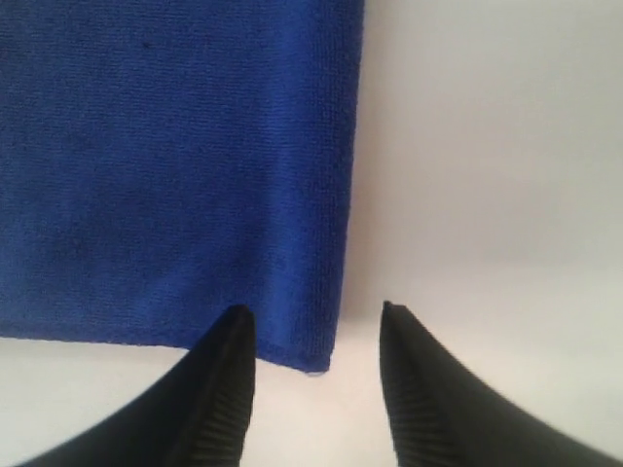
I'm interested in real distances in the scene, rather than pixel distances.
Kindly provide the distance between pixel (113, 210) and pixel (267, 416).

84 mm

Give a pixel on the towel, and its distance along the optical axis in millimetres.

(175, 165), 148 mm

